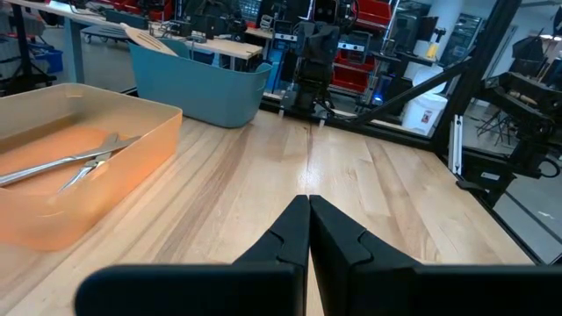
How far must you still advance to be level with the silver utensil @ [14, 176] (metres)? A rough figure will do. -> 0.19 m
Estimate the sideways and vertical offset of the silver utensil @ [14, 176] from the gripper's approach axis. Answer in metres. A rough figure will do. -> left: 0.31 m, down: 0.07 m
